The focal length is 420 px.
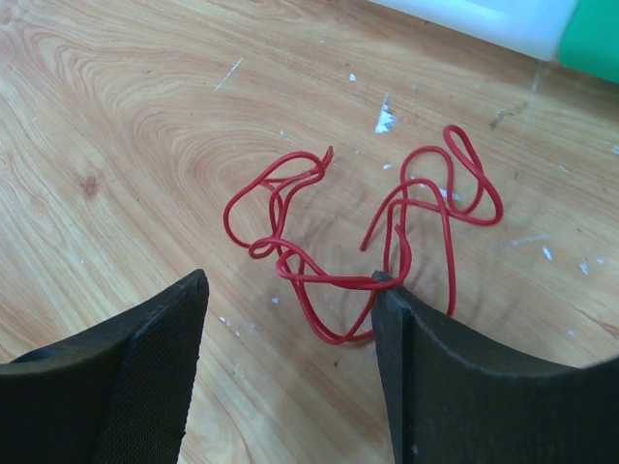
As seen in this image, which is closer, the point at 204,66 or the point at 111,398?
the point at 111,398

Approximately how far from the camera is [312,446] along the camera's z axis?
148mm

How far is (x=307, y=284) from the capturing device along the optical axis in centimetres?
16.6

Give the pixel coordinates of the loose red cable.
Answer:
[376, 223]

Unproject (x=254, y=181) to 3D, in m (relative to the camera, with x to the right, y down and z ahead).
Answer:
(-0.025, -0.023, 0.189)

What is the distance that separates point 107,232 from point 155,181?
39 mm

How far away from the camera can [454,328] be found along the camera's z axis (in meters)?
0.094

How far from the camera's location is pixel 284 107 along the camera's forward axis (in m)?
0.196

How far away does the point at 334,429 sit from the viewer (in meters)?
0.147

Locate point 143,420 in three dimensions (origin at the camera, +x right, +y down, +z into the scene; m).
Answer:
(-0.036, 0.041, 0.091)

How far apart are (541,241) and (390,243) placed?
0.165 feet

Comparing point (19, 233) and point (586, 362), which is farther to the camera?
point (19, 233)

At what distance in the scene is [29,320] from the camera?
0.754ft

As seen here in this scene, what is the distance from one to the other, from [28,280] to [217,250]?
0.134 metres

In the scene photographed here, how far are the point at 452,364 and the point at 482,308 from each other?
0.246 ft

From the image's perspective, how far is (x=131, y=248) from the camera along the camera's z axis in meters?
0.213

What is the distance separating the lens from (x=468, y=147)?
0.506ft
